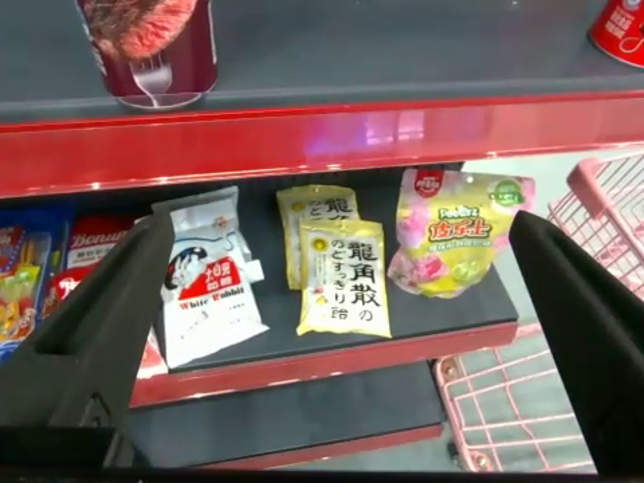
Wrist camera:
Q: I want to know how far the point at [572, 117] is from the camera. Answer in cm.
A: 30.9cm, roughly.
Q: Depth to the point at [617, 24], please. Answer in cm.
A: About 32.8cm.
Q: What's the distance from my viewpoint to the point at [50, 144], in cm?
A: Roughly 23.6cm from the viewpoint.
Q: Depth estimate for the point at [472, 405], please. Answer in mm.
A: It's 1020mm away.
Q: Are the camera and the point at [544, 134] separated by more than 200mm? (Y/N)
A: Y
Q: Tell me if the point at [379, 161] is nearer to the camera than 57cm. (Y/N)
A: Y
